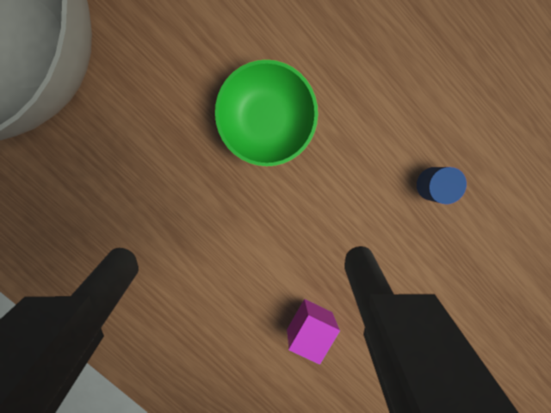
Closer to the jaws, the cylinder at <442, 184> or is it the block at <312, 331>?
the block

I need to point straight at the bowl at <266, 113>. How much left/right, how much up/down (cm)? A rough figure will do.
right 1 cm; up 5 cm

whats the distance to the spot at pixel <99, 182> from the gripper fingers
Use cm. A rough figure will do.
~22 cm

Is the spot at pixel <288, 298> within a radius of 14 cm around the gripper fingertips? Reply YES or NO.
NO

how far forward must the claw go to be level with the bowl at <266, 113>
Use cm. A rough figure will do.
~17 cm

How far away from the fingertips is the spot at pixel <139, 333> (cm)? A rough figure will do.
~24 cm

